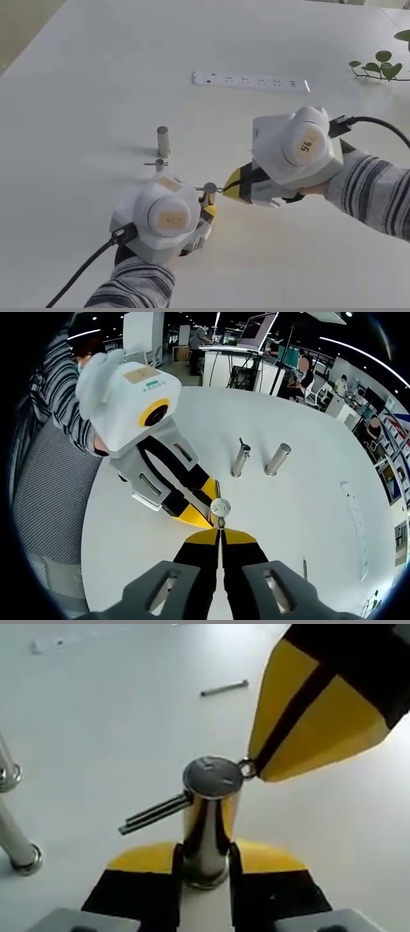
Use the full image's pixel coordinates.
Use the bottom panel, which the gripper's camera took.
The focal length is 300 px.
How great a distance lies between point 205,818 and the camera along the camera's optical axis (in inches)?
3.93

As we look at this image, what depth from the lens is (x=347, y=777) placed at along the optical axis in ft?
0.620

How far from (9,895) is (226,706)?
0.210 meters

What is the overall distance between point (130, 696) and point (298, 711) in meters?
0.190

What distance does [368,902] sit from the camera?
125mm

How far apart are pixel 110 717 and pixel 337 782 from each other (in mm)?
179

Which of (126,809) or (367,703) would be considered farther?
(126,809)

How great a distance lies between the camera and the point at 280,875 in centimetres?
8.6

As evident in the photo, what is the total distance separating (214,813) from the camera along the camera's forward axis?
0.322 feet

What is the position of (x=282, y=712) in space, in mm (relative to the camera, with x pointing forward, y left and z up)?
(99, -27, 22)

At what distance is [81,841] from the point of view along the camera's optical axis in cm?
14.5

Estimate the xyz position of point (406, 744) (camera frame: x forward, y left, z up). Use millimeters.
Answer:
(217, -177, 19)

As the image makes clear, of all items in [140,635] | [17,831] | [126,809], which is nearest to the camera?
[17,831]

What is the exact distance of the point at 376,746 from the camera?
0.214m

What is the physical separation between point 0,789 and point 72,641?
28.0 cm

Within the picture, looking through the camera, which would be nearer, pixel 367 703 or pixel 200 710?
pixel 367 703

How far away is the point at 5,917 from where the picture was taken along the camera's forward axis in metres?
0.107
